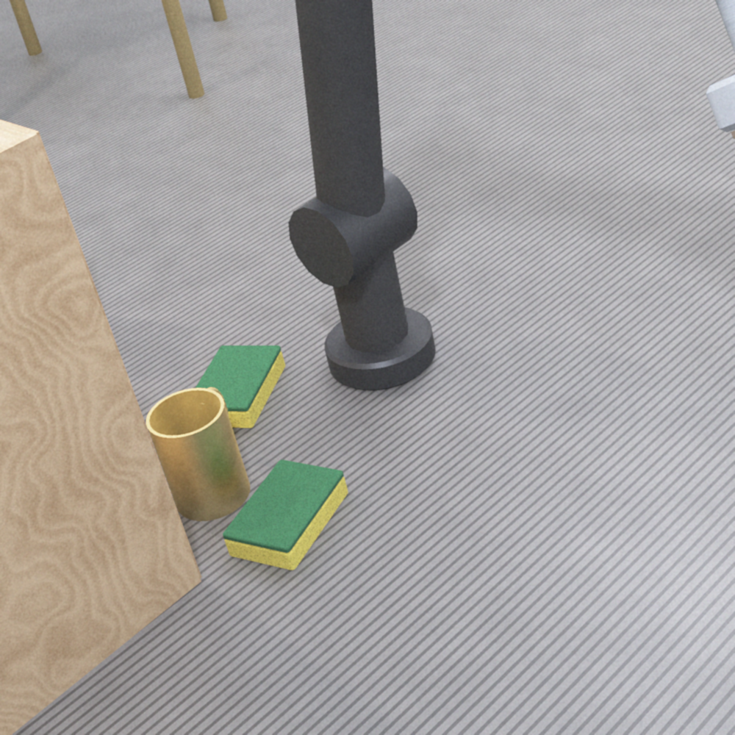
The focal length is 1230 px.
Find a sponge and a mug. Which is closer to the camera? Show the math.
Sponge: pixel (244, 379), depth ≈ 131.2 cm
Mug: pixel (200, 454), depth ≈ 113.3 cm
Depths: 113.3 < 131.2
Answer: mug
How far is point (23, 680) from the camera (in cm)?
99.6
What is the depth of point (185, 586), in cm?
109.8
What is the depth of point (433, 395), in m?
1.27
